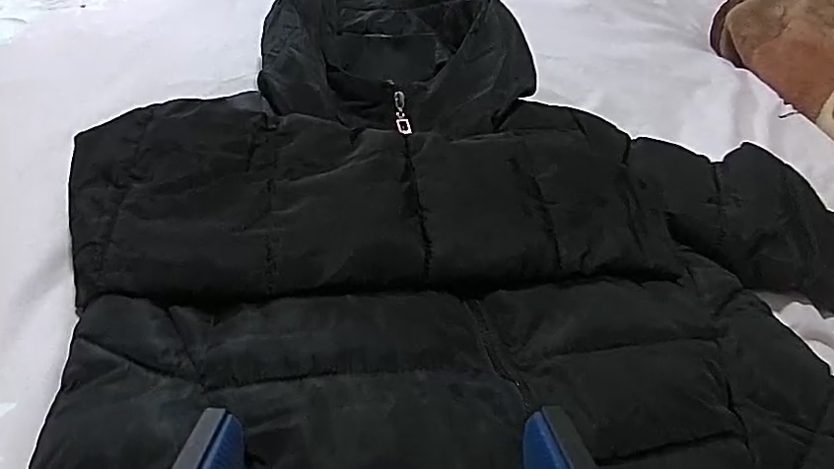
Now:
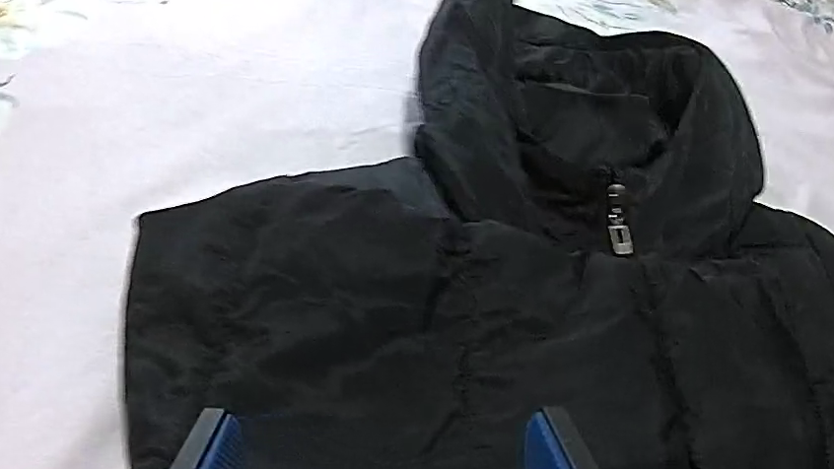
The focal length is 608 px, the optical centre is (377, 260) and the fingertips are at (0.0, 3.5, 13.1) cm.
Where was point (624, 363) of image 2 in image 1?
[376, 186]
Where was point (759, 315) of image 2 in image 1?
[499, 163]
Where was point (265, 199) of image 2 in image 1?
[153, 110]
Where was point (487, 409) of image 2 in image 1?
[282, 206]
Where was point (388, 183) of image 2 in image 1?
[233, 100]
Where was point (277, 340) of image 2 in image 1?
[157, 180]
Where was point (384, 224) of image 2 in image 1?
[221, 115]
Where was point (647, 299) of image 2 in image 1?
[402, 152]
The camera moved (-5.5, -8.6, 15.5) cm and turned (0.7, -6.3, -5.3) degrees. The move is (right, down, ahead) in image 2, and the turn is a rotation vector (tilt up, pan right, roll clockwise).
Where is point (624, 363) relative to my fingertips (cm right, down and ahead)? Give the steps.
In image 1: (376, 186)
Lens distortion: too large to triangulate
Depth by eye ≈ 23.6 cm
Right of the camera ≈ 10.3 cm
Down from the camera ≈ 4.3 cm
From the fingertips = (right, down, depth) - fingertips = (10.3, 4.3, 23.6) - (0.0, 3.5, 13.1) = (10.3, 0.8, 10.5) cm
Between the fingers? no
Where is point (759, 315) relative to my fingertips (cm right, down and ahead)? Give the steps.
In image 1: (499, 163)
Lens distortion: too large to triangulate
Depth by eye ≈ 27.3 cm
Right of the camera ≈ 20.1 cm
Down from the camera ≈ 2.9 cm
From the fingertips = (right, down, depth) - fingertips = (20.1, 2.9, 27.3) - (0.0, 3.5, 13.1) = (20.1, -0.6, 14.2) cm
Between the fingers? no
